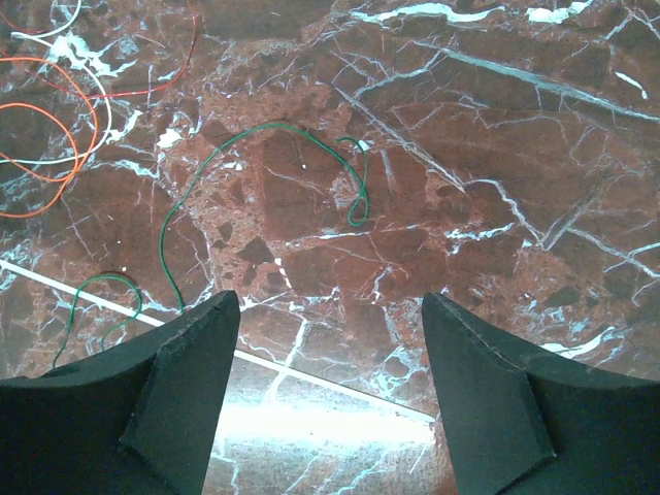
Say the depth of point <474, 340>. 9.6 cm
Say the depth of point <157, 157>. 35.7 cm
Say the depth of point <31, 273>. 36.7 cm
Say the depth of point <206, 274>. 35.0 cm
Say the depth of point <81, 287>. 36.2 cm
Say the depth of point <400, 334>. 33.1 cm
I want to know how far point <325, 402> is from the camera. 33.6 cm
